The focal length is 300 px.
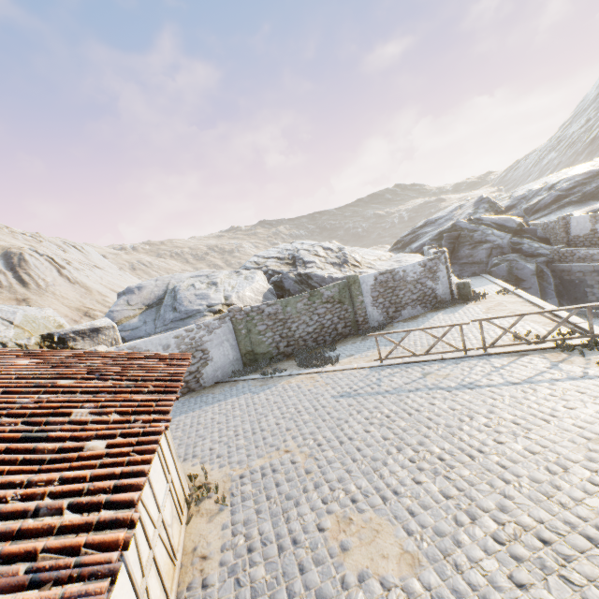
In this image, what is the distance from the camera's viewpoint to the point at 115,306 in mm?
17359

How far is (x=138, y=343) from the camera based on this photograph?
12625 mm

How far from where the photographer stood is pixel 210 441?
9062 millimetres

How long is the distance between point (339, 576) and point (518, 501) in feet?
10.2

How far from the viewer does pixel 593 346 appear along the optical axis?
8688 mm

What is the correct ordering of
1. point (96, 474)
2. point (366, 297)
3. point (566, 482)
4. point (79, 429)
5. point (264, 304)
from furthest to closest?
point (366, 297) → point (264, 304) → point (566, 482) → point (79, 429) → point (96, 474)

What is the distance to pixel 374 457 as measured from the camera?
6641 mm

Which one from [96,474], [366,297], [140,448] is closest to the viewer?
[96,474]

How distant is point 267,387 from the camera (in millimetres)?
12148

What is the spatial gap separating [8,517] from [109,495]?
0.60 meters

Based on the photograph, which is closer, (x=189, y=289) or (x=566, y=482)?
(x=566, y=482)

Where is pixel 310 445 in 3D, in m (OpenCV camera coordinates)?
(0.27, 3.73, 7.62)

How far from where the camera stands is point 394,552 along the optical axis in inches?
178

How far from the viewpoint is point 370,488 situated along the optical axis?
583 centimetres

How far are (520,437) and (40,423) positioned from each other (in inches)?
319

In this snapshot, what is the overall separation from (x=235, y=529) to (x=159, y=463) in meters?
1.89

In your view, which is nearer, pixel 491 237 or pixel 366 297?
pixel 366 297

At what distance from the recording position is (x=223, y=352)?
14.4 metres

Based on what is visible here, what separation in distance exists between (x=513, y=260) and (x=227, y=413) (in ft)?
74.1

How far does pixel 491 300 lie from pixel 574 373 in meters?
9.15

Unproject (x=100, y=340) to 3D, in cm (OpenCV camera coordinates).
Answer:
(-875, 179, 1318)

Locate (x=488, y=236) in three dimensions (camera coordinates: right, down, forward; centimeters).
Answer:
(1508, -505, 2395)

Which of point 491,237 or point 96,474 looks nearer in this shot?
point 96,474
